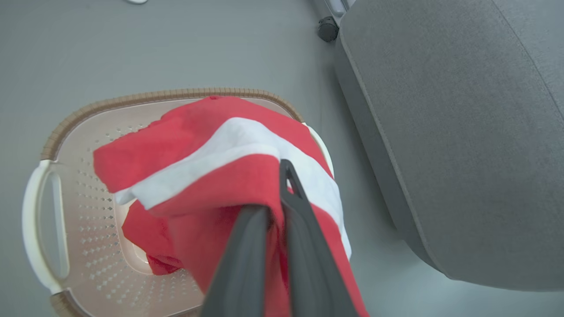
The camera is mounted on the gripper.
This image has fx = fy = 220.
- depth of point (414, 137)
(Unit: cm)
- 35.2 cm
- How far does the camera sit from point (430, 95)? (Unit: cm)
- 32.2 cm
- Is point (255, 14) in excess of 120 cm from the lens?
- nope
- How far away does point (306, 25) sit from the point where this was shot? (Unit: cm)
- 61.3 cm
